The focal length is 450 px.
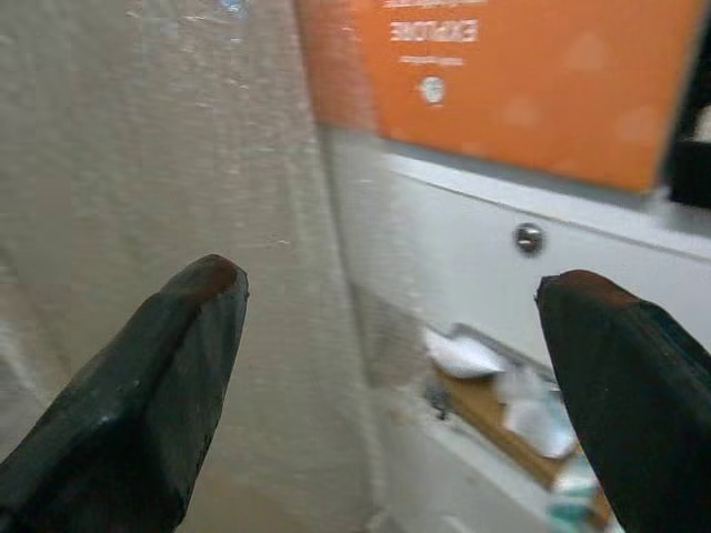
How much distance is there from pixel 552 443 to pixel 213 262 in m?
0.358

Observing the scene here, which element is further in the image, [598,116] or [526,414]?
[526,414]

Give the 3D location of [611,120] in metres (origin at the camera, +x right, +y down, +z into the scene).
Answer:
(0.122, -0.067, 0.213)

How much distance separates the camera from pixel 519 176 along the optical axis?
0.863 ft

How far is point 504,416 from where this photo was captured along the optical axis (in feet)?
1.227

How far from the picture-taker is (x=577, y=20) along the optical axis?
8.02 inches

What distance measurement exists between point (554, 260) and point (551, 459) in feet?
0.621

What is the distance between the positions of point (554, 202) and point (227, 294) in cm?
22.3

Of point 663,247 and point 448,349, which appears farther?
point 448,349

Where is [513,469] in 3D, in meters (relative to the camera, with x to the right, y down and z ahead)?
(0.140, 0.182, 0.396)

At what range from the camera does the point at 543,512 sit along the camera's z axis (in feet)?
1.271

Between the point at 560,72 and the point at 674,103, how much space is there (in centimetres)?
5.1

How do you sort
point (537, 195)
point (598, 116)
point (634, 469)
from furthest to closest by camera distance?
point (537, 195) → point (598, 116) → point (634, 469)

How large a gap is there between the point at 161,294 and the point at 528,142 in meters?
0.225

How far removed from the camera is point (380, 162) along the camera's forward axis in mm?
325

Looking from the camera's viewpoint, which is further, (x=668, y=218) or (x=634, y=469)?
(x=668, y=218)

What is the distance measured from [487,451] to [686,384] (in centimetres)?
39.1

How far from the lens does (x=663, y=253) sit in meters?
0.228

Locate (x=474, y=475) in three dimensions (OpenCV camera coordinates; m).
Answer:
(0.119, 0.210, 0.443)

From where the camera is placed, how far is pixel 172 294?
0.244 feet

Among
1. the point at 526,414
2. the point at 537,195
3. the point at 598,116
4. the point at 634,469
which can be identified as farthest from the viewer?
the point at 526,414

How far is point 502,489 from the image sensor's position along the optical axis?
0.421 metres

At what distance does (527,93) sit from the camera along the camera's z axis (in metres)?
0.235
